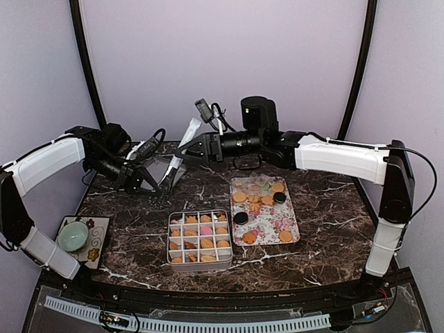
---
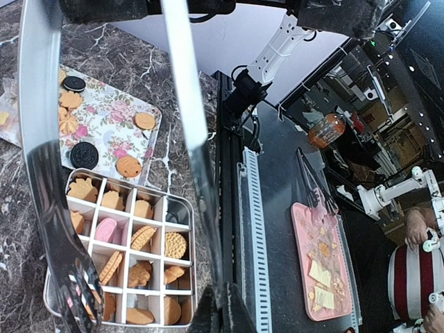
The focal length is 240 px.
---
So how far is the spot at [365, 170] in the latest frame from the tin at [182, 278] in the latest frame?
3910 millimeters
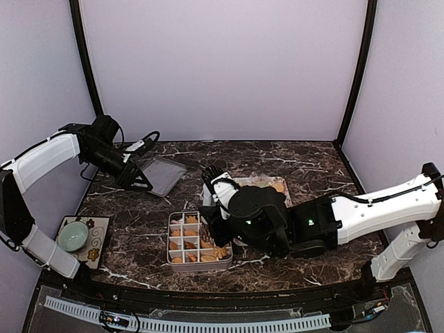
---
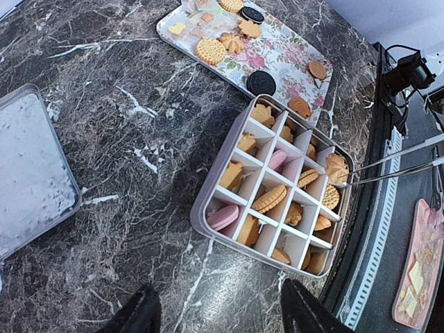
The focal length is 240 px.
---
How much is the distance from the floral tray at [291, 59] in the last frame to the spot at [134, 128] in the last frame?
308 millimeters
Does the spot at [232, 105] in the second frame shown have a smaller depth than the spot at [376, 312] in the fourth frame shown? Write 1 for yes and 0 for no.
0
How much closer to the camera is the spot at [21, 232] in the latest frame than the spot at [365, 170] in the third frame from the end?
3136 millimeters
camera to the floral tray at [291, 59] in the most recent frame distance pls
397 millimeters
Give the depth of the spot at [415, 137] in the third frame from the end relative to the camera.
3618 millimeters
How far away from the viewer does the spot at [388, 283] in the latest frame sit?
358 millimeters
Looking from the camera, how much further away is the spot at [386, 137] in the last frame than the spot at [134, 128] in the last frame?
173 millimeters
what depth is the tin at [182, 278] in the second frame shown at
294 millimeters
